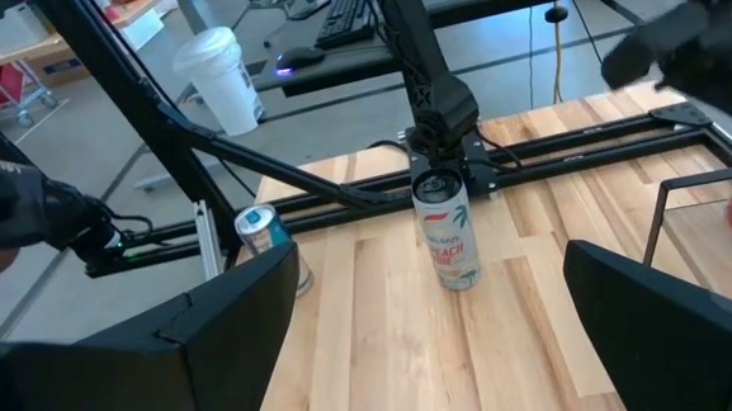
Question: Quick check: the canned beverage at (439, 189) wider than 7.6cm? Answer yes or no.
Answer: No.

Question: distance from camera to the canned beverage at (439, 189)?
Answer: ~42.5cm.

